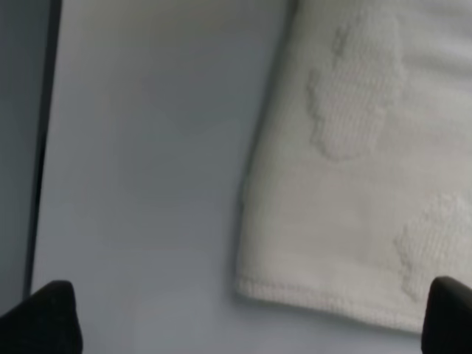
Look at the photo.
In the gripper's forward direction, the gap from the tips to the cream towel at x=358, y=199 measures 4.7 cm.
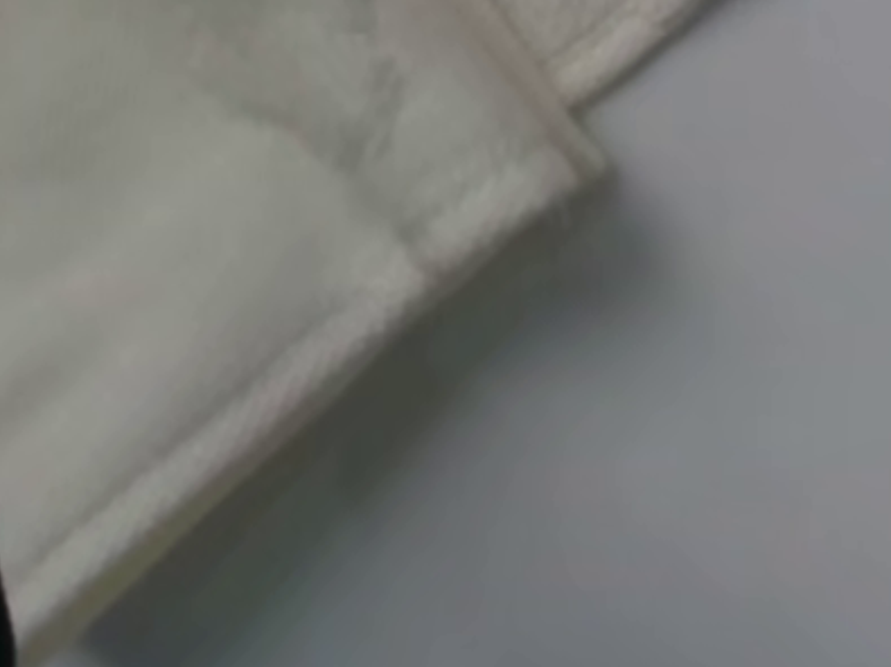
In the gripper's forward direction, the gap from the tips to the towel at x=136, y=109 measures 6.8 cm.
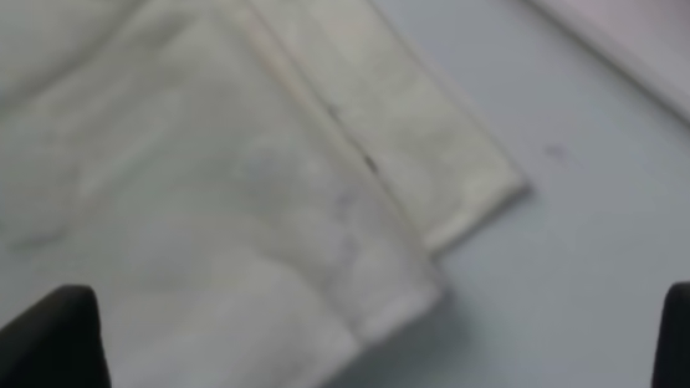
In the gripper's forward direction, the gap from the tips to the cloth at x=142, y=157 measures 7.7 cm.
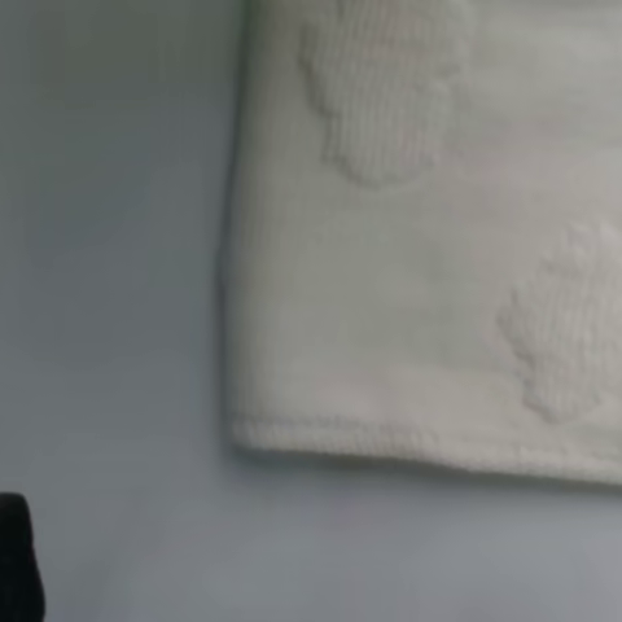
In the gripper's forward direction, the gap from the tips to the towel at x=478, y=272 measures 5.2 cm.
